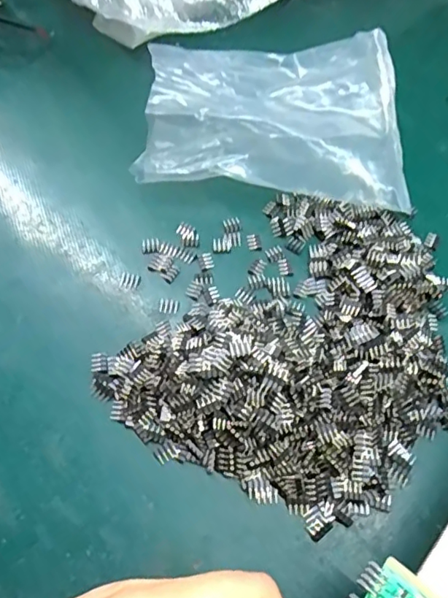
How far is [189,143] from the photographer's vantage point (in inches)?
12.50

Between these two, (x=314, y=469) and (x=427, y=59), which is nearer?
(x=314, y=469)

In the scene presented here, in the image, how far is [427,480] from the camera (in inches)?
9.11

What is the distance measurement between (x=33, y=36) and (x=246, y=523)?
342 mm

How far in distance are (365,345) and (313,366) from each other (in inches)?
1.12

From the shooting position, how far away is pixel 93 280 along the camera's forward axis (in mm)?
276

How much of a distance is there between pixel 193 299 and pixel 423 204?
0.495ft

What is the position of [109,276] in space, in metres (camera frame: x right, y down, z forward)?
(-0.062, -0.012, 0.278)

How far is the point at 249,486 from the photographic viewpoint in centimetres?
22.4

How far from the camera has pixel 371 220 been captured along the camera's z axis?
0.29 metres

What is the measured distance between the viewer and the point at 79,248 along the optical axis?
285 mm

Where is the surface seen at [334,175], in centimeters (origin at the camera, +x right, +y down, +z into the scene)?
(6.7, -7.5, 31.2)

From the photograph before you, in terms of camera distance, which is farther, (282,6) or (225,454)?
(282,6)

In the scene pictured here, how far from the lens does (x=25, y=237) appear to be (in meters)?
0.28

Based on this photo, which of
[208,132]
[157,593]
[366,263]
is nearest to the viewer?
[157,593]

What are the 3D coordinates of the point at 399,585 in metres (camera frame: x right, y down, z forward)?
(0.062, 0.102, 0.179)

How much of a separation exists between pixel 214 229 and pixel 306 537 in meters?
0.17

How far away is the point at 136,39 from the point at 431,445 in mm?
311

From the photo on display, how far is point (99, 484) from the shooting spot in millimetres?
226

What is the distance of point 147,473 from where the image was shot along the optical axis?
0.23m

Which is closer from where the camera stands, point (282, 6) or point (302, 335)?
point (302, 335)

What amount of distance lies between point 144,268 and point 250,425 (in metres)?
0.11

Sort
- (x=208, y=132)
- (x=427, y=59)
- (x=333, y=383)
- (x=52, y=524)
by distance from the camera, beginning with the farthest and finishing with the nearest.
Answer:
(x=427, y=59) > (x=208, y=132) > (x=333, y=383) > (x=52, y=524)
